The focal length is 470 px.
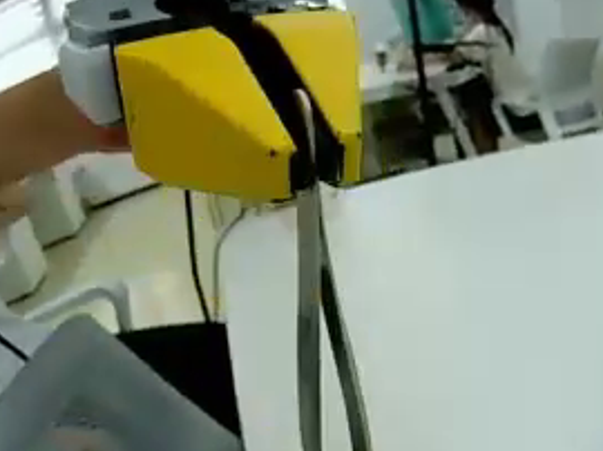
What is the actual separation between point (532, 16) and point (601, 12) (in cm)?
72.7

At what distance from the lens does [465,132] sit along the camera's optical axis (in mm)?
2347

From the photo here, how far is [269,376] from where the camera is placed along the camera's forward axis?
0.40 metres

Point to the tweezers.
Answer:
[307,344]

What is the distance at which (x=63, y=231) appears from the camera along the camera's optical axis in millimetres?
3610

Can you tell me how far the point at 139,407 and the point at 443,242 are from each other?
39.6 centimetres

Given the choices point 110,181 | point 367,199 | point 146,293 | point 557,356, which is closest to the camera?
point 557,356

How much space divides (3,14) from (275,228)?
4648 mm

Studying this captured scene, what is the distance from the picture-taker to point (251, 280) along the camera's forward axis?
22.55 inches

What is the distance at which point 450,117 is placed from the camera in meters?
2.30

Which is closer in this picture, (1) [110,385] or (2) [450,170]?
(1) [110,385]

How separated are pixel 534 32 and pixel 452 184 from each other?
155.07 inches

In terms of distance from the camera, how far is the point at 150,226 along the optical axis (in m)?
3.25

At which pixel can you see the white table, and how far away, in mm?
[592,277], 406 mm

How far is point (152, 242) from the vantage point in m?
2.91

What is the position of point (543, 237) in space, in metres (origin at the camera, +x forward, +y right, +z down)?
(0.501, 0.282, 0.009)

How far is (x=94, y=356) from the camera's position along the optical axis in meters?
0.28

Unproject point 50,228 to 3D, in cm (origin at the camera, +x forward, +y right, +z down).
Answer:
(357.2, -210.8, -2.9)

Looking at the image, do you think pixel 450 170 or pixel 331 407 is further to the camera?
pixel 450 170
